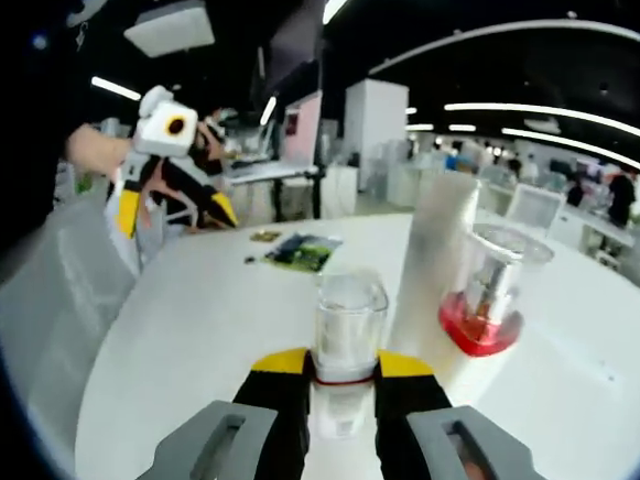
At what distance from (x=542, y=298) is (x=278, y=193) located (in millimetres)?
1673

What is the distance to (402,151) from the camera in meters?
3.741

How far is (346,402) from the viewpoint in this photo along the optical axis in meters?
0.087

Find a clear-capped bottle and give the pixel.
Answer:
(348, 337)

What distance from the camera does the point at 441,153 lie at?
2749mm

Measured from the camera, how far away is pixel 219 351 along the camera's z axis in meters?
0.217

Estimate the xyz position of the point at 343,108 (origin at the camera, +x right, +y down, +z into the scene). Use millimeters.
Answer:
(452, -2950, 4640)

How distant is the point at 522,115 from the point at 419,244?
18.363 ft

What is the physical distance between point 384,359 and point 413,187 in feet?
12.748

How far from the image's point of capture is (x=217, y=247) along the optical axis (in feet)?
1.588

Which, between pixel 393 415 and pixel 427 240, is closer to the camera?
pixel 393 415

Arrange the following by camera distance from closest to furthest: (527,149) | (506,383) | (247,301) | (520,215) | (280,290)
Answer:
(506,383)
(247,301)
(280,290)
(520,215)
(527,149)

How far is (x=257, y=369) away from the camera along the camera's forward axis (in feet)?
0.270

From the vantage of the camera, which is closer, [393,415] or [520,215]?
[393,415]

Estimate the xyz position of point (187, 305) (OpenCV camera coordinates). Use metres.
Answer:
(-0.191, 0.091, 0.288)

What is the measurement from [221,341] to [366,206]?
3.595m

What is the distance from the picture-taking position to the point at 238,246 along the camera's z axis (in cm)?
48.7

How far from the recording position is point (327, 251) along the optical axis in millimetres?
459
